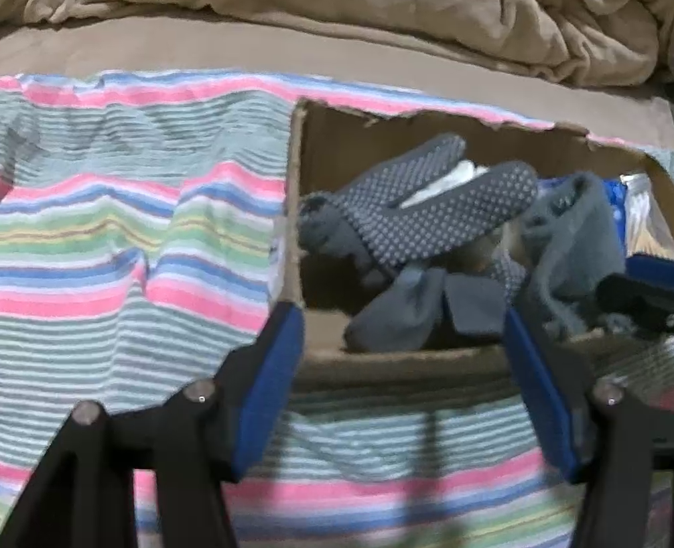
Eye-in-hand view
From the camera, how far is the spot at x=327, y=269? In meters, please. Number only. 0.200
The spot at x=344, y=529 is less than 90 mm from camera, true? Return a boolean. False
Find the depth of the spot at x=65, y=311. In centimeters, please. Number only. 19.0
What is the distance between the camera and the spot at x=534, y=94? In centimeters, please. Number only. 41.8
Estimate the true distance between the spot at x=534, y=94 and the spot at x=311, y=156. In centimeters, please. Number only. 35.6
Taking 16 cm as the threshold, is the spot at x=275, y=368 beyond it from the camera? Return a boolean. False
